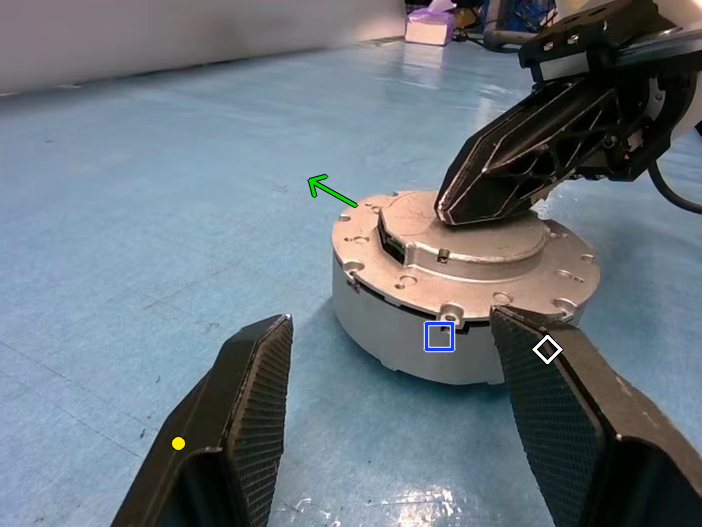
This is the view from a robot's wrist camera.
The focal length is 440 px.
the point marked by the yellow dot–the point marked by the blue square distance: 8.0 centimetres
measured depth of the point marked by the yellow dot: 6.5 centimetres
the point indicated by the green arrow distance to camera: 29.4 centimetres
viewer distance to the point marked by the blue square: 12.6 centimetres
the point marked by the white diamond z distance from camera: 7.7 centimetres
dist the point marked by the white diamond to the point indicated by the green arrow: 23.8 centimetres
